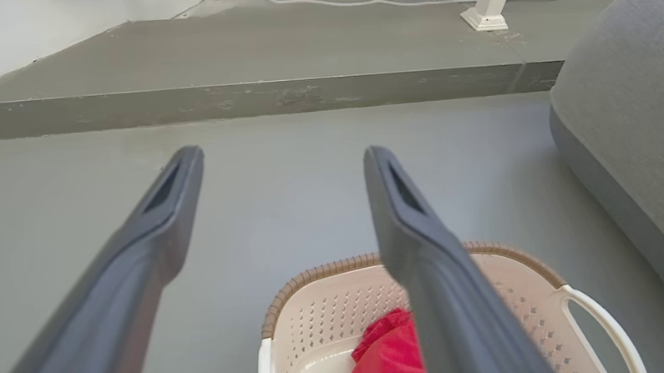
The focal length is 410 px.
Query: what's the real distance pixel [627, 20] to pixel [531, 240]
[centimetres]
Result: 30.1 centimetres
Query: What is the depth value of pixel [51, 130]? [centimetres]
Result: 61.0 centimetres
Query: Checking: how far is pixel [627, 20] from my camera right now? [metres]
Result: 0.515 metres
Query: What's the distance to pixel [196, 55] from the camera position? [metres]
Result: 0.686 metres
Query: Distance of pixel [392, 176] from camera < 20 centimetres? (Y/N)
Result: Y
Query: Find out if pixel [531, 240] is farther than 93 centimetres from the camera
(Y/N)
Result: N
